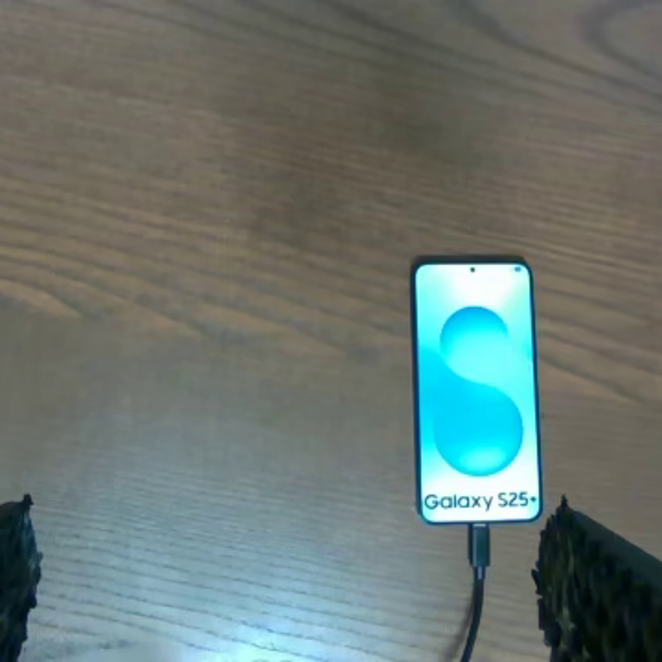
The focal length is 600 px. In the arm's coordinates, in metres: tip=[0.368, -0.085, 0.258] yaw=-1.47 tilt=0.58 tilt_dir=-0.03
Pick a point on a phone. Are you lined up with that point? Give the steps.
Phone: at (477, 385)
Where the gripper would land: (255, 441)
Gap right in the picture ≈ 0.133 m
Gap up in the picture ≈ 0.035 m
Picture right, in the arm's axes = (cos(yaw), sin(yaw)) = (cos(-1.47), sin(-1.47)) = (0.101, -0.995)
Picture up, in the arm's axes = (-sin(yaw), cos(yaw)) = (0.995, 0.101)
Move = gap right * picture right + gap up * picture up = 0.133 * (0.101, -0.995) + 0.035 * (0.995, 0.101) = (0.048, -0.129) m
Goal = tip + move = (0.368, -0.085) + (0.048, -0.129) = (0.416, -0.214) m
Distance to move = sqrt(0.048^2 + (-0.129)^2) = 0.138 m
Lined up (within 0.02 m)? 0.138 >= 0.02, so no
